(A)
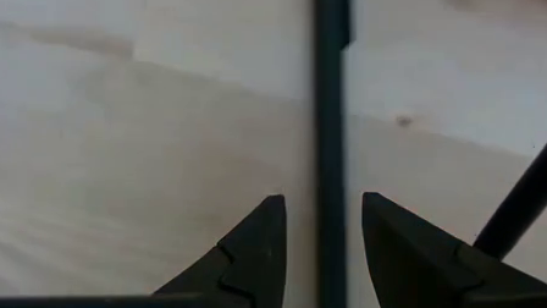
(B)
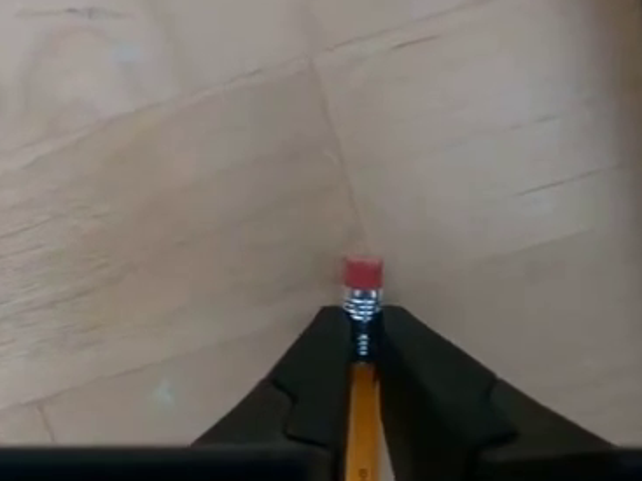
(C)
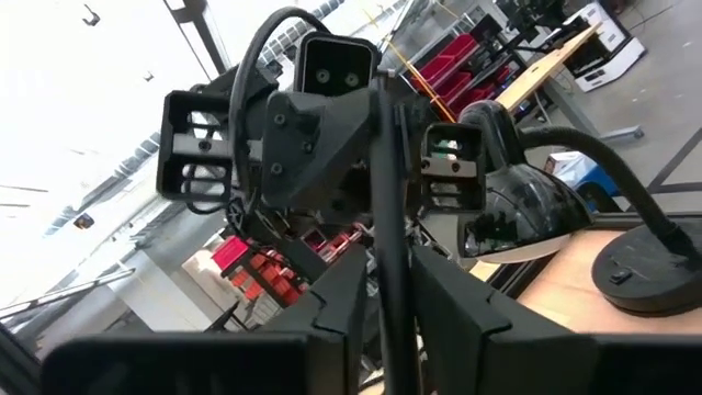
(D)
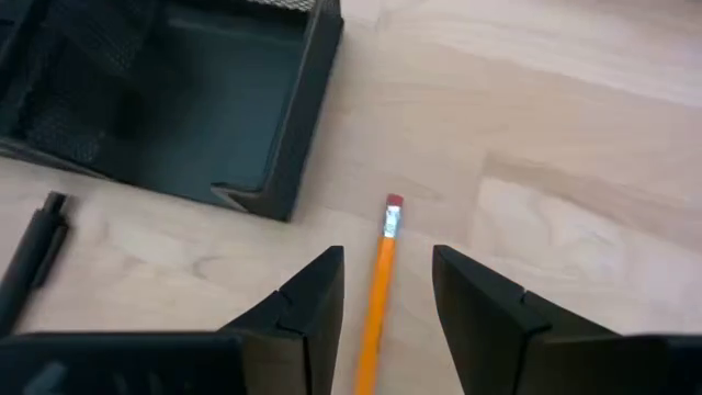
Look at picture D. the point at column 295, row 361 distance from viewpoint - 5.2 cm
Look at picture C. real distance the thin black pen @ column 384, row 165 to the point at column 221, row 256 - 267.6 cm
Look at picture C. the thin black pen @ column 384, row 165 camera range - 11.4 cm
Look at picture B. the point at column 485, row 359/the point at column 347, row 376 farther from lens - The point at column 485, row 359
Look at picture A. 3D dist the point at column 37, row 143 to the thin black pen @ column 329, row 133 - 8.9 cm
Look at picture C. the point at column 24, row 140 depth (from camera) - 279.1 cm
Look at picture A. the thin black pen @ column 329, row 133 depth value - 12.7 cm
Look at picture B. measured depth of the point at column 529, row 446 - 5.8 cm
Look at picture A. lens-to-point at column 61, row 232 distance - 11.9 cm
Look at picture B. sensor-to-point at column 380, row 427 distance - 10.7 cm
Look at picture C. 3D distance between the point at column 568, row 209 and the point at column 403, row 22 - 507.1 cm
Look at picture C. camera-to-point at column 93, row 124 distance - 318.9 cm
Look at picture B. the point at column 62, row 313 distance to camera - 10.8 cm
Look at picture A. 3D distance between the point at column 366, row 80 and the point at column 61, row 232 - 10.7 cm
